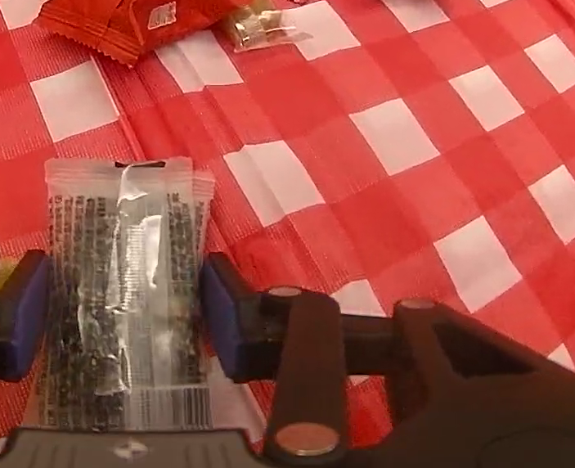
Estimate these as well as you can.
Q1. So which is further, the point at x=101, y=95 or the point at x=141, y=227? Reply in plain English.
A1. The point at x=101, y=95 is the farther one.

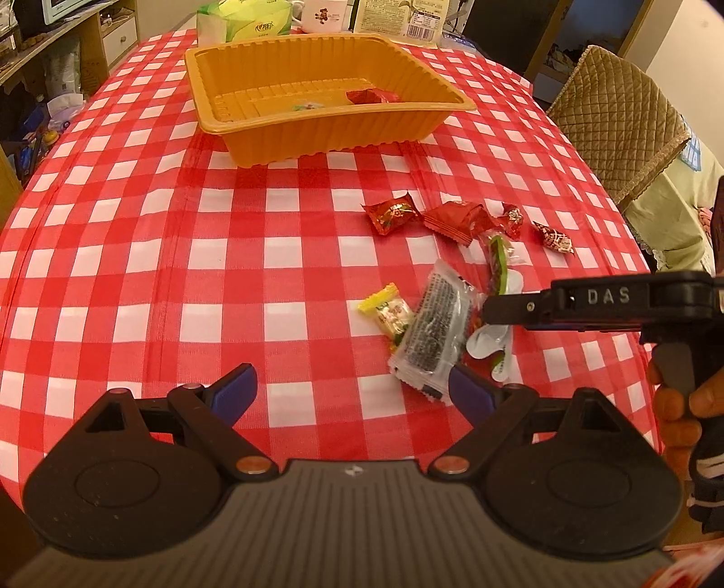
Q2. So which is further, the point at x=225, y=227 or the point at x=589, y=121? Reply in plain English.
A2. The point at x=589, y=121 is the farther one.

